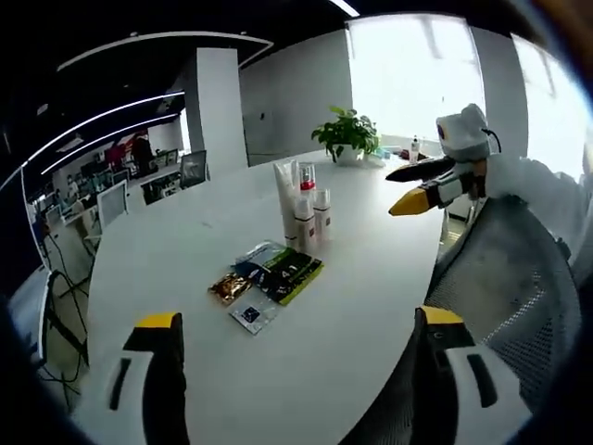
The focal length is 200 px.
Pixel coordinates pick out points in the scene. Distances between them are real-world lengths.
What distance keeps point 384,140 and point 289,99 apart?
5.558ft

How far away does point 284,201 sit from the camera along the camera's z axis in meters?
0.353

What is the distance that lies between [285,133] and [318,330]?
3331mm

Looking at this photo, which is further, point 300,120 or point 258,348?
point 300,120

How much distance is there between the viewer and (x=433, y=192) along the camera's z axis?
0.638 ft

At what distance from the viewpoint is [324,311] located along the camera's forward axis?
0.869 feet

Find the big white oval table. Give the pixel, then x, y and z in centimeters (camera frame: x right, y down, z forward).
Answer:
(185, 269), at (-25.0, 10.1, 36.6)

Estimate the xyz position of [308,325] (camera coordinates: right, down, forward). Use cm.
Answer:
(1.1, 14.3, 24.5)

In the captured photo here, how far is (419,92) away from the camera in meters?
1.644

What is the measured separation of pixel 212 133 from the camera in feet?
8.233

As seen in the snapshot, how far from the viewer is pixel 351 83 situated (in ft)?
6.941

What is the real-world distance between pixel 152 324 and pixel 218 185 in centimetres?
96.0

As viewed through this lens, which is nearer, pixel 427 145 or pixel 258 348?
pixel 258 348

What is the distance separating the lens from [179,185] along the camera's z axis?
6.760 feet

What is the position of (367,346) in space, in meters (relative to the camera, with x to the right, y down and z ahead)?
(0.086, 0.158, 0.204)

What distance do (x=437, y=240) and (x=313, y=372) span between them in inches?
15.30

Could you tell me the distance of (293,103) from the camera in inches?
109.18

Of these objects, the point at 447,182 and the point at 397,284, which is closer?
the point at 447,182
